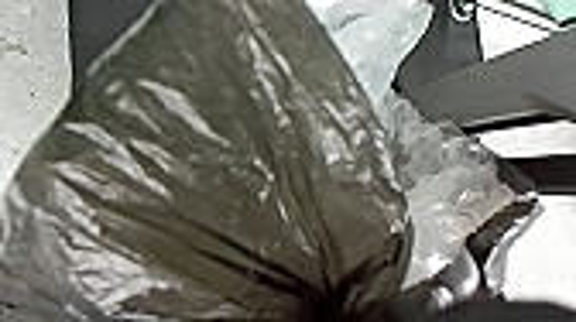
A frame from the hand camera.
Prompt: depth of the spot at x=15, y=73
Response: 0.565 m

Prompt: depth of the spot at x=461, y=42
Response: 0.545 m

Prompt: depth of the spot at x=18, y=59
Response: 0.563 m

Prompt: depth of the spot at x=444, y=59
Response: 0.535 m

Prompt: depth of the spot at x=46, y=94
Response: 0.595 m

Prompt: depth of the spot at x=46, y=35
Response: 0.569 m

